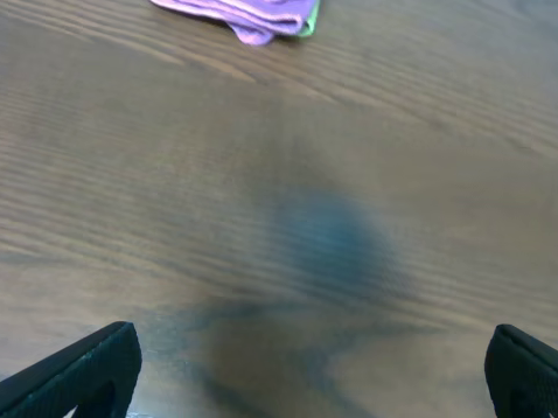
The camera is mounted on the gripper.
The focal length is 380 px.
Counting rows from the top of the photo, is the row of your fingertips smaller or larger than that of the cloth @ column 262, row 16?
Larger.
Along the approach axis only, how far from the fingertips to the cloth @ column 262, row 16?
27.7 cm.
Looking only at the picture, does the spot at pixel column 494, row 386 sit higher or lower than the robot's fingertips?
Lower.
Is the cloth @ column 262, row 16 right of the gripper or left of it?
Left.
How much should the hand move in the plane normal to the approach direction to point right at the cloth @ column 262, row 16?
Left: 3.9 cm, up: 7.7 cm.
